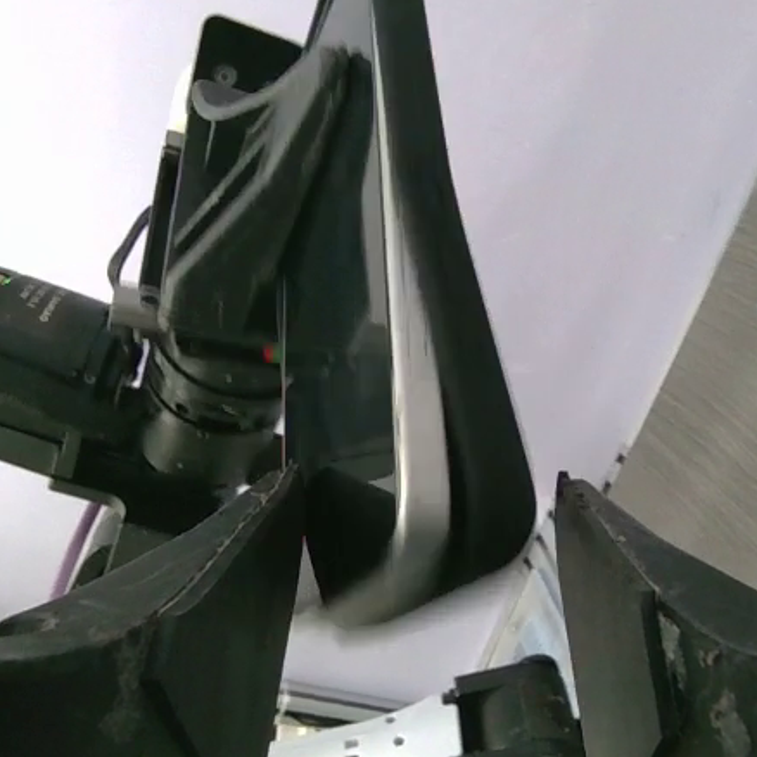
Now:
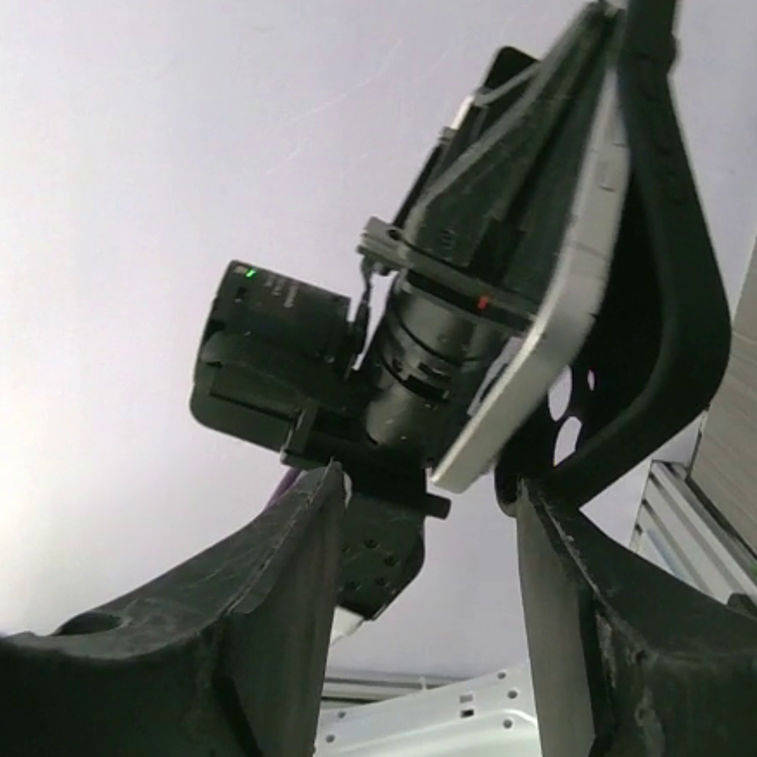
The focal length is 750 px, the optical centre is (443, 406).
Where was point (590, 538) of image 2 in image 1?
on the gripper
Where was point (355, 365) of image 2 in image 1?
moved
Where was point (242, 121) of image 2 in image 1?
hidden
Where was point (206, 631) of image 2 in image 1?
on the gripper
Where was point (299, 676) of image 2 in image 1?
on the gripper
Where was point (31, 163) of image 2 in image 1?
out of view
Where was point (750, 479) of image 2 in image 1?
hidden
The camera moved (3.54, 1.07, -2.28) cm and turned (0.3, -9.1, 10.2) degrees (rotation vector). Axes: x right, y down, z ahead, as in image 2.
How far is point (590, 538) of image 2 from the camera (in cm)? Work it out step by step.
Same point in image 1: it moves with the camera, so can't triangulate
Depth ≈ 10.8 cm
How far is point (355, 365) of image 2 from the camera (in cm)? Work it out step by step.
Same point in image 1: it moved, so can't triangulate
Depth ≈ 31.5 cm
